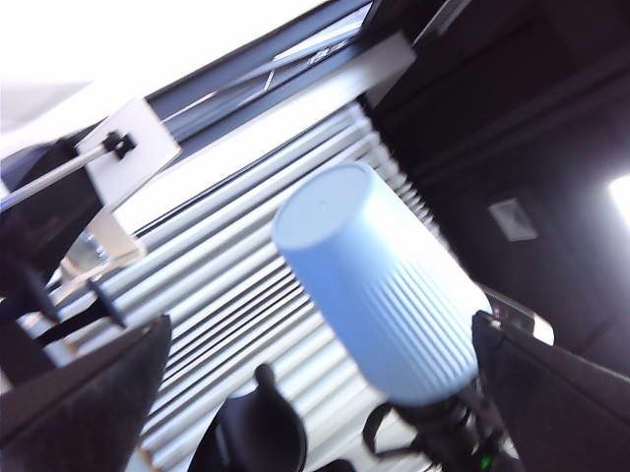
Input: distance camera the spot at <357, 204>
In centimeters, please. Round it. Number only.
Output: 24
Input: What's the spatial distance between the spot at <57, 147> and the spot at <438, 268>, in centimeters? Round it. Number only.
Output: 136
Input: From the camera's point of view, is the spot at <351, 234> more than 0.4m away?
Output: no
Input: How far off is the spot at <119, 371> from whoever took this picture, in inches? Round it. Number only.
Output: 4
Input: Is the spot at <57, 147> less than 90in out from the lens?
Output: yes
